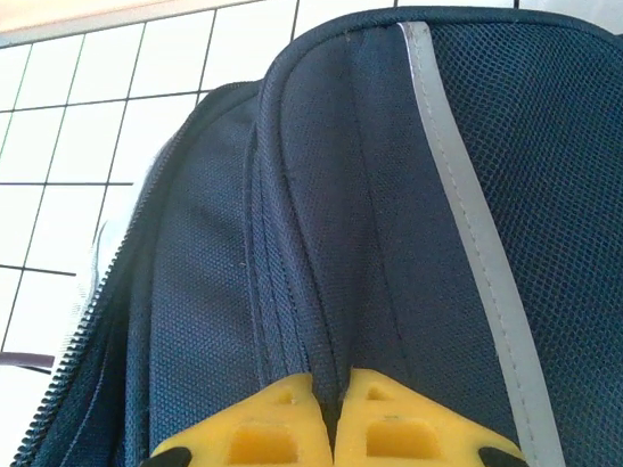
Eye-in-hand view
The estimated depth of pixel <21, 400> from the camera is 46.2 cm.
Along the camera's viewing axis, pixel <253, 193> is 11.6 cm out.
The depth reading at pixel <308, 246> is 9.5 cm.
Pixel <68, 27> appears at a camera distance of 58.1 cm.
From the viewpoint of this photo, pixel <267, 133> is 10.2 cm away.
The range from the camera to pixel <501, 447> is 6.2 cm.
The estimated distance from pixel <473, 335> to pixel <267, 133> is 7.0 cm.
